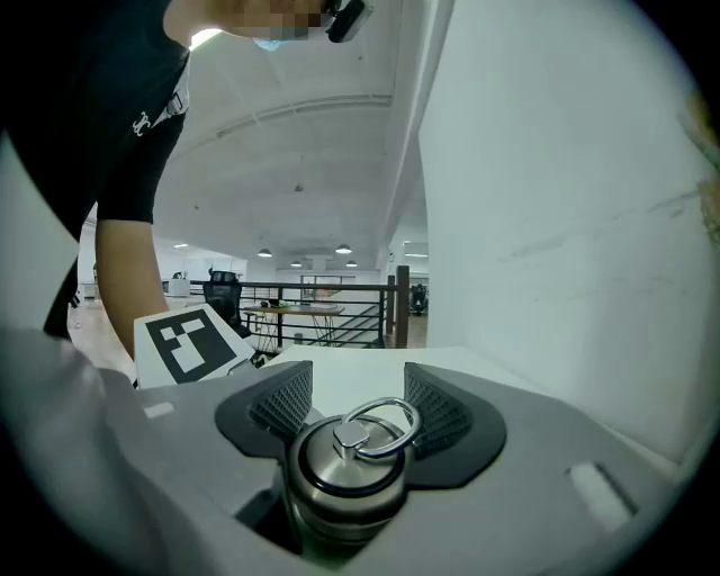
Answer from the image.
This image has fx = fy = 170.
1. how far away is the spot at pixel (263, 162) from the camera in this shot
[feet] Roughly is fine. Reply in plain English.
From the lens, the spot at pixel (263, 162) is about 9 feet away.
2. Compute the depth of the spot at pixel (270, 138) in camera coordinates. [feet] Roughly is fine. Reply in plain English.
Measured from the camera, the spot at pixel (270, 138) is 7 feet away.
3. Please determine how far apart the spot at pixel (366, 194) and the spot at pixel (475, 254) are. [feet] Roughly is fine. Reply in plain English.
Measured in 3D, the distance from the spot at pixel (366, 194) to the spot at pixel (475, 254) is 14 feet.
